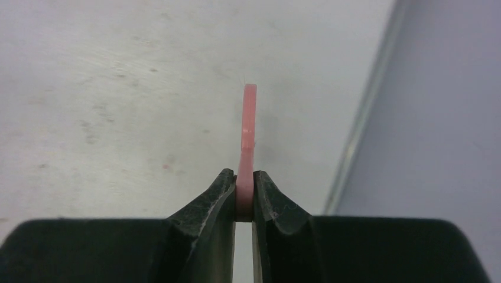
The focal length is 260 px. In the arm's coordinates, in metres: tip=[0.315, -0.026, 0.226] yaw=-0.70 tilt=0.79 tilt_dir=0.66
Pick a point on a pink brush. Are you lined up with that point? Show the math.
Pink brush: at (244, 191)
Where the gripper would land, going straight down: (212, 137)
Gap right in the picture ≈ -0.006 m, ignoring height (the point only appears right of the landing spot because of the viewpoint)
Gap up in the picture ≈ -0.002 m
Picture right, in the arm's axes = (cos(yaw), sin(yaw)) = (cos(-0.70), sin(-0.70)) = (0.765, -0.644)
Picture up, in the arm's axes = (-sin(yaw), cos(yaw)) = (0.644, 0.765)
Move = gap right × picture right + gap up × picture up = -0.006 × (0.765, -0.644) + (-0.002) × (0.644, 0.765) = (-0.006, 0.002) m
Target = tip + move = (0.315, -0.026) + (-0.006, 0.002) = (0.309, -0.024) m
Distance to move = √((-0.006)² + 0.002²) = 0.006 m
Lined up (within 0.02 m)? 0.006 < 0.02, so yes
